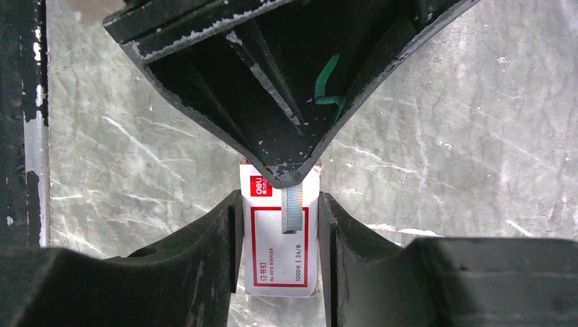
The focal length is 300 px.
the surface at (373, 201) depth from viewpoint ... 16 centimeters
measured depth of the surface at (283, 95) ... 9 centimeters
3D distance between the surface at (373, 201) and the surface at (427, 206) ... 3 centimeters
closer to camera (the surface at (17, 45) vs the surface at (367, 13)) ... the surface at (367, 13)
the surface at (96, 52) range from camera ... 15 centimeters
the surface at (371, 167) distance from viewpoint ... 15 centimeters
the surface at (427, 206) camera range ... 16 centimeters
